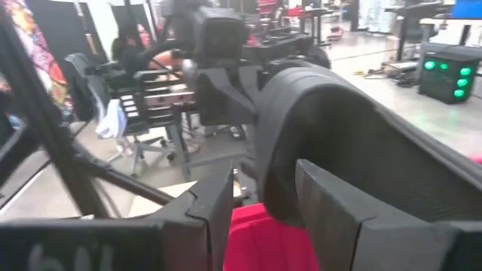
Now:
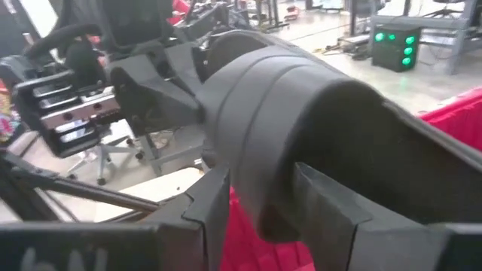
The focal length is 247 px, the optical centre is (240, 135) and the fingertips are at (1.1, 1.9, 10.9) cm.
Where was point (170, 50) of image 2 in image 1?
[242, 69]
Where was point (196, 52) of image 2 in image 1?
[260, 73]
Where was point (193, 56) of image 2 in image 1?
[257, 77]
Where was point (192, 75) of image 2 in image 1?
[255, 90]
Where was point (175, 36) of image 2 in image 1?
[245, 58]
